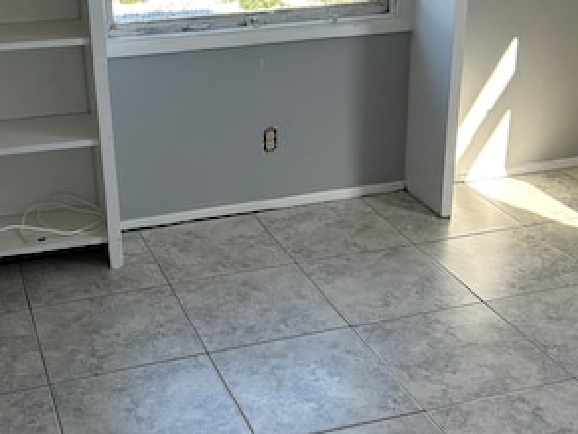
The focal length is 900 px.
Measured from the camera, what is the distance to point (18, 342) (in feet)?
9.12

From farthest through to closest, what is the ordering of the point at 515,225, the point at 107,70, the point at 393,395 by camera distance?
1. the point at 515,225
2. the point at 107,70
3. the point at 393,395

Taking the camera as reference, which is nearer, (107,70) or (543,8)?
(107,70)

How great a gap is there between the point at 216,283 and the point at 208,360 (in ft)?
1.58

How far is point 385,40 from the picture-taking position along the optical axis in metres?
3.60

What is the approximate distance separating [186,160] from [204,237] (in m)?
0.31

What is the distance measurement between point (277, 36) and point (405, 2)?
0.54 m

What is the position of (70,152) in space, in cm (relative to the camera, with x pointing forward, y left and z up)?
(332, 81, 24)

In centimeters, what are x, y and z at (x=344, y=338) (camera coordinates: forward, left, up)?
(282, -17, -38)

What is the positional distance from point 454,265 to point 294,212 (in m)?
0.73

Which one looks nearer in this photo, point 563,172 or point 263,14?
point 263,14

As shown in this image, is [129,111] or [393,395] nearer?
[393,395]

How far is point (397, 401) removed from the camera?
2.52m

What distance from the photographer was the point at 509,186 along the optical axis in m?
3.96

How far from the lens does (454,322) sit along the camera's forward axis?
2912 mm

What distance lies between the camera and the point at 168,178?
3.50m

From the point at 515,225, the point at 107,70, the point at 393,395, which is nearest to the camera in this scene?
the point at 393,395

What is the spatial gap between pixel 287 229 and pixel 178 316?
75 cm

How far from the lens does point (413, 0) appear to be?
3.56m

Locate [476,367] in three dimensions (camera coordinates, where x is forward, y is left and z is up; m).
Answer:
(2.68, -0.54, -0.44)

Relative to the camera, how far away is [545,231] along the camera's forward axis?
3.55 meters

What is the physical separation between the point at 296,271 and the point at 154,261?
523 mm

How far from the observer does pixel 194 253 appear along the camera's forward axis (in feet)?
11.0
